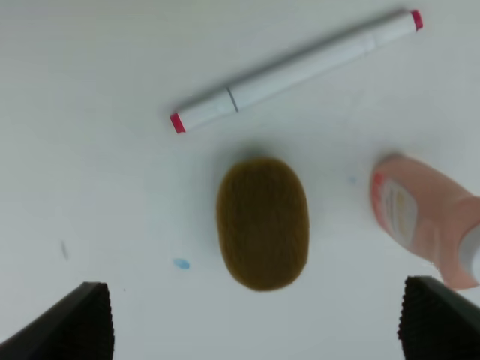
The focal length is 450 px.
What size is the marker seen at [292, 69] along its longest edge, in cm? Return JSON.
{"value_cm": 15.1}
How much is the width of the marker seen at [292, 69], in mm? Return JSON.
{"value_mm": 13}
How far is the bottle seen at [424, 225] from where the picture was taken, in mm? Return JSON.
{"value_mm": 230}
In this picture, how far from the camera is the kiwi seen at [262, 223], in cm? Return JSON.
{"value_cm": 24.8}
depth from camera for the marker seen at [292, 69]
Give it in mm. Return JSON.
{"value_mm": 255}
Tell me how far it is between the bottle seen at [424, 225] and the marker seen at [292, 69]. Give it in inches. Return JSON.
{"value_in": 4.3}
